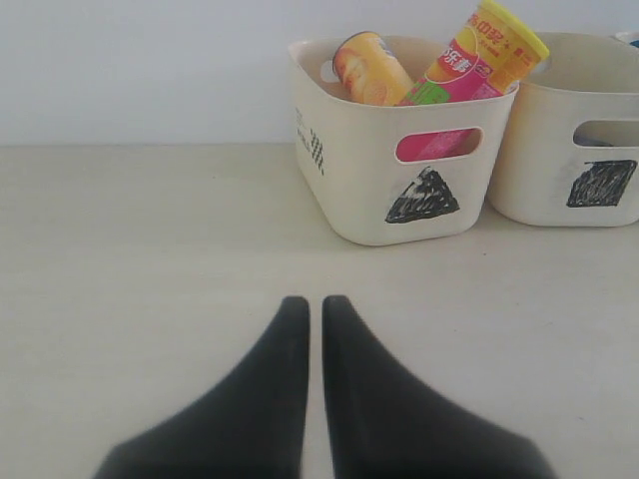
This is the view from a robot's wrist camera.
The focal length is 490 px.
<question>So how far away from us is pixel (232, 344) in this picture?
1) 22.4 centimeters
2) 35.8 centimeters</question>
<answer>2</answer>
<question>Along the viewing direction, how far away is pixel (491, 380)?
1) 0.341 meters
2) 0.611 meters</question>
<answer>1</answer>
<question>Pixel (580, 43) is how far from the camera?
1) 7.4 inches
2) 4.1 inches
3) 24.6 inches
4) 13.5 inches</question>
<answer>3</answer>
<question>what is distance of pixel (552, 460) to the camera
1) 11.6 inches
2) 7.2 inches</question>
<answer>1</answer>
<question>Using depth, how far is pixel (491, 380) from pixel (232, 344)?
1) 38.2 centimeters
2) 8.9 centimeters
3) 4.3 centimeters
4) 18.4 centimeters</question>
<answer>4</answer>
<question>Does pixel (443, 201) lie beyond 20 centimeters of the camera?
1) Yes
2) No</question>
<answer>1</answer>
